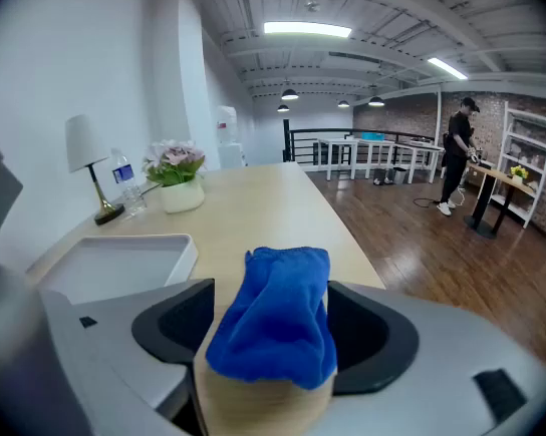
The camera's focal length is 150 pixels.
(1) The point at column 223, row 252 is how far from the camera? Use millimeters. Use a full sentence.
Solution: The point at column 223, row 252 has a depth from the camera of 231 millimeters.
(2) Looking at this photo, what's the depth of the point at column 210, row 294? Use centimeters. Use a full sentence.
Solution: The distance between the lens and the point at column 210, row 294 is 7.9 centimeters.
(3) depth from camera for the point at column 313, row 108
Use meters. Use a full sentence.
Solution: The point at column 313, row 108 appears at a camera distance of 4.777 meters.
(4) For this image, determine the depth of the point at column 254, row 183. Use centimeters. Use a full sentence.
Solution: In camera coordinates, the point at column 254, row 183 has a depth of 51.7 centimeters.
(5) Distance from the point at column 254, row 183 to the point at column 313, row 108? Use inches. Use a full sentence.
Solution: The distance from the point at column 313, row 108 to the point at column 254, row 183 is 238.1 inches.
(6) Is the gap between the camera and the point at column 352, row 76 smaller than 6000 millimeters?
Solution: Yes
